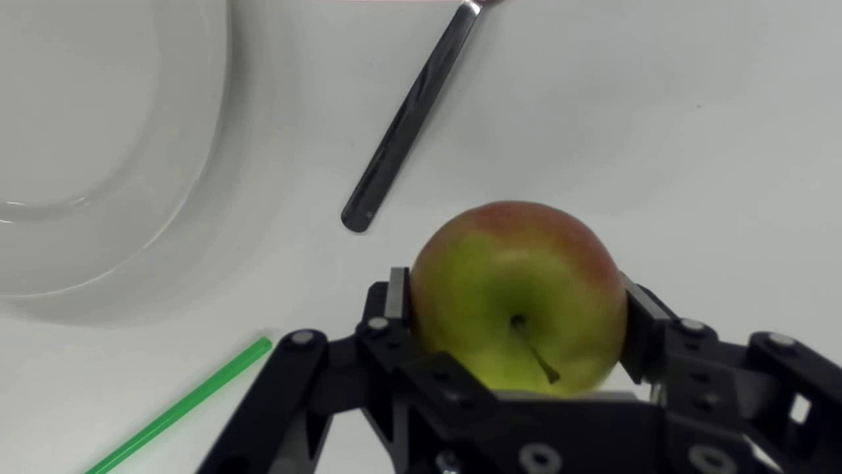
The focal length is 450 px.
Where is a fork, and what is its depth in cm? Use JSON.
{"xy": [414, 112], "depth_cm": 21.6}
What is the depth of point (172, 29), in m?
0.216
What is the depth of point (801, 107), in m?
0.203
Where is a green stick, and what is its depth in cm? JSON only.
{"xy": [179, 409], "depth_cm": 25.8}
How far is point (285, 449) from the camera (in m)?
0.083
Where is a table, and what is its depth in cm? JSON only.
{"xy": [736, 217], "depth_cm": 21.4}
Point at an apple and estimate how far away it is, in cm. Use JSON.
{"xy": [520, 263], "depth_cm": 13.0}
